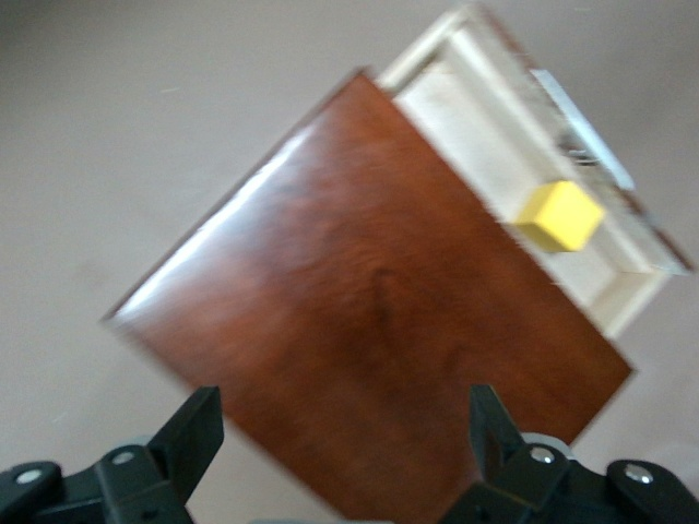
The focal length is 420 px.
Input: The surface at (276,257): less than 30 inches from camera? True or false?
Output: True
Input: Tell me the distance from the camera to the surface at (615,385). Answer in a sentence.
Output: I'd estimate 14.2 inches.
Input: Can you tell if the box at (360,317) is more than 30 inches away from the camera? True or false?
Output: False
Input: Compare the depth of the surface at (279,357) and the block at (558,215). Which is farther? Tell me briefly.
Output: The block at (558,215).
Input: How far does the camera sit from the surface at (85,388)? Tell me briefly.
Output: Maybe 19.0 inches.
Input: Does the gap between the lens and the surface at (245,298) exceed 20 inches? True or false?
Output: False
